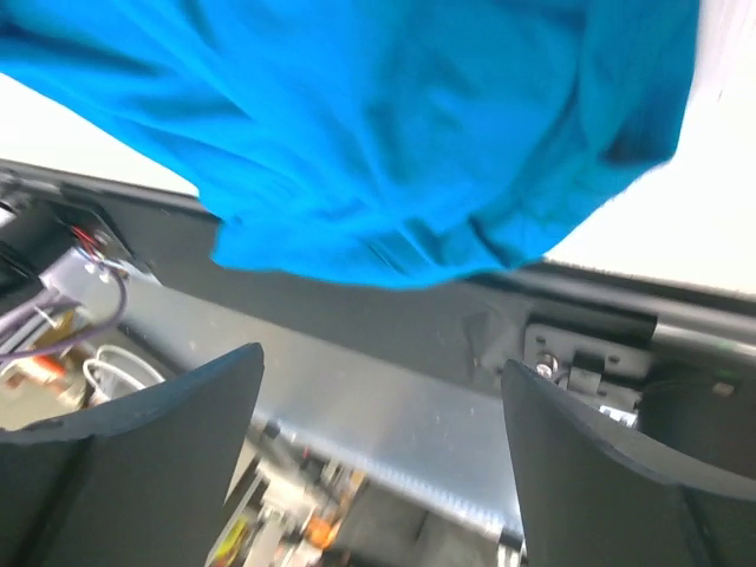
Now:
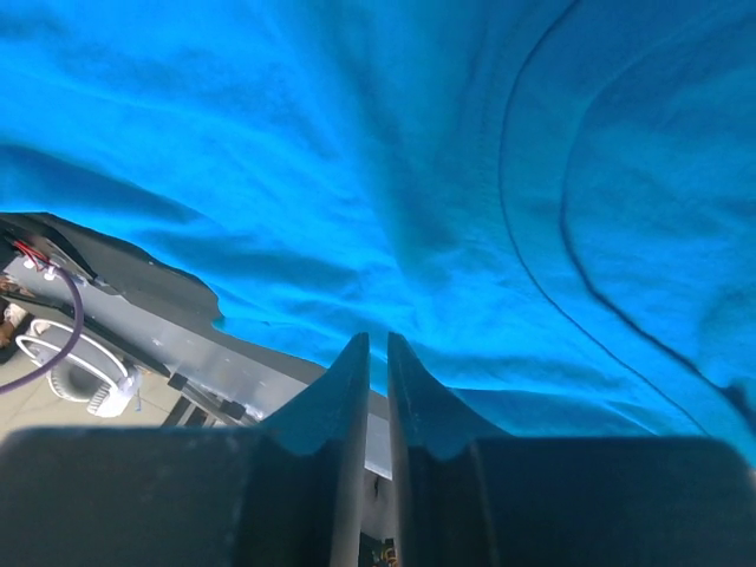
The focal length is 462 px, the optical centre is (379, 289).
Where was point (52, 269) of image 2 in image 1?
[106, 269]
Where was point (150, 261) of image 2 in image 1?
[164, 209]
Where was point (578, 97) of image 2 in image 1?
out of view
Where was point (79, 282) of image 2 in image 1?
[126, 278]
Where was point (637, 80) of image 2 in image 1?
out of view
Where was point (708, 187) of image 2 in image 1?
out of view
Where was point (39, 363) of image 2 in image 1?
[101, 395]
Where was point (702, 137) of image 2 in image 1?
out of view
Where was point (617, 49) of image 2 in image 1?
out of view
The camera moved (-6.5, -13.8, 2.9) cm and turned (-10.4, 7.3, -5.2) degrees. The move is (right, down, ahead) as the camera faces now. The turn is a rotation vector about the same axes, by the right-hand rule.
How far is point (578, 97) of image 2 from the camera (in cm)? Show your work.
Match in image 1: out of view, so can't triangulate
Depth by eye ~ 9.2 cm
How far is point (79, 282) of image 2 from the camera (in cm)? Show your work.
Match in image 1: (126, 278)
Lens distortion: small
Without the rotation = (126, 278) rotated by (10.4, -7.3, 5.2) degrees = (41, 159)
Shift in y = 159 - 282 = -123 px
Pixels from centre = 159 - 289 = -130 px
Depth = (focal length * move down - pixels from centre * move ahead) / shift = (462 * (-13.8) - (-130) * 2.9) / (-123) = (-6375.6 - (-377)) / (-123) = -5998.6 / (-123) = 48.8 cm
